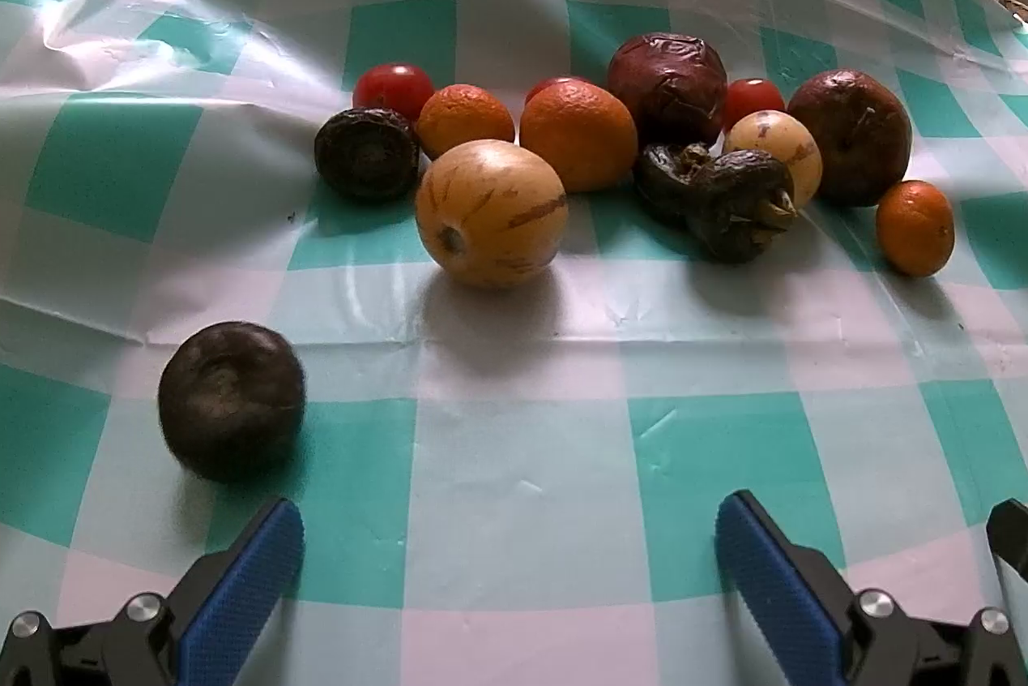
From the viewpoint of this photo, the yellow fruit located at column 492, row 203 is 13 centimetres away.
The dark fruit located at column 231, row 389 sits 11 centimetres from the camera.
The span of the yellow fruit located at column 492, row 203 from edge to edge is 4 centimetres.
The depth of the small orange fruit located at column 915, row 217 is 15 centimetres.
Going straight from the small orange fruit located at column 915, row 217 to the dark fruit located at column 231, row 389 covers 25 centimetres.
